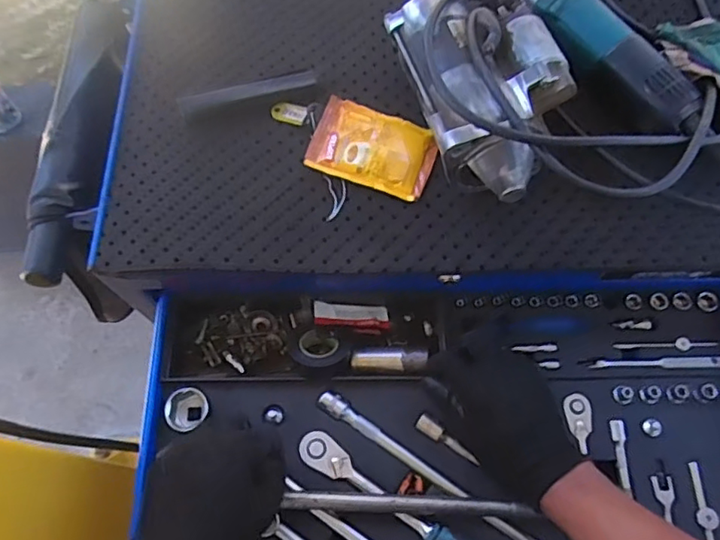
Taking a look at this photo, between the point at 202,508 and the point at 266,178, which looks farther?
the point at 266,178

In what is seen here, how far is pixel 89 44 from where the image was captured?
28.27 inches

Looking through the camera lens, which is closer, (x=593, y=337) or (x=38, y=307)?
(x=593, y=337)

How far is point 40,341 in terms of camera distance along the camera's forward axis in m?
1.543

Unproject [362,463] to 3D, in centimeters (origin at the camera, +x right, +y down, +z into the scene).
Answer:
(0.2, 18.3, 55.4)

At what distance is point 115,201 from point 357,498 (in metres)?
0.366

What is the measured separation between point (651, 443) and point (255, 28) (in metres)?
0.599

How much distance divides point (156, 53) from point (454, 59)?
33.4 centimetres

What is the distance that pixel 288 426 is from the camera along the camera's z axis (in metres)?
0.567

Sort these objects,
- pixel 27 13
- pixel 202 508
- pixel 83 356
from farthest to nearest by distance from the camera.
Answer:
1. pixel 27 13
2. pixel 83 356
3. pixel 202 508

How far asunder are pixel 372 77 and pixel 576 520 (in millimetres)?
464

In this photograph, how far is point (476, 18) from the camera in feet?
1.787

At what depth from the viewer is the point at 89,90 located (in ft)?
2.277

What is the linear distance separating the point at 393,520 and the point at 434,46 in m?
0.440

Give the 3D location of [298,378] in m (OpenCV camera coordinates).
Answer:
(-0.062, 0.108, 0.584)

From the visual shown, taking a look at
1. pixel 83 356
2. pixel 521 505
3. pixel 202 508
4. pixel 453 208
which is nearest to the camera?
pixel 202 508

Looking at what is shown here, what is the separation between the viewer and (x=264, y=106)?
61.1cm

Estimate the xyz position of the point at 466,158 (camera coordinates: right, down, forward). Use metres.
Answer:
(0.092, -0.097, 0.508)

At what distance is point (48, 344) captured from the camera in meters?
1.534

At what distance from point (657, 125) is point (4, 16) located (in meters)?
2.355

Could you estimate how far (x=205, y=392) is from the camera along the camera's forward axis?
0.573 metres

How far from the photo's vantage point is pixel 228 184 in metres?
0.575

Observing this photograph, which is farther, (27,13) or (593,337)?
(27,13)
